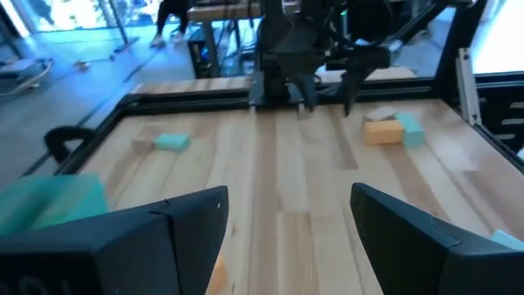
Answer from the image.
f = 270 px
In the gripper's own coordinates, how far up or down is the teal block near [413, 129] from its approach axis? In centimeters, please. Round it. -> You'd move 7 cm down.
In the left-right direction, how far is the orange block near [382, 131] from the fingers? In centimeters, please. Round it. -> Best guess: 19 cm to the right.
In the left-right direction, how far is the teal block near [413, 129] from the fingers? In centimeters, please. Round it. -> Best guess: 24 cm to the right.
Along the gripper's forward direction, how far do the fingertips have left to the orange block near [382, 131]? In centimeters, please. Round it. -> The orange block near [382, 131] is 35 cm ahead.
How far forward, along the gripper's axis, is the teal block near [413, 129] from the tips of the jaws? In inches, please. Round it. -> The teal block near [413, 129] is 13 in ahead.
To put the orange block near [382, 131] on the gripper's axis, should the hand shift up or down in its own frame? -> Shift down.
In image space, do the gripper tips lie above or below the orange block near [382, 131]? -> In the photo, the gripper tips are below the orange block near [382, 131].
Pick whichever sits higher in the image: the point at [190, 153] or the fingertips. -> The point at [190, 153] is higher in the image.
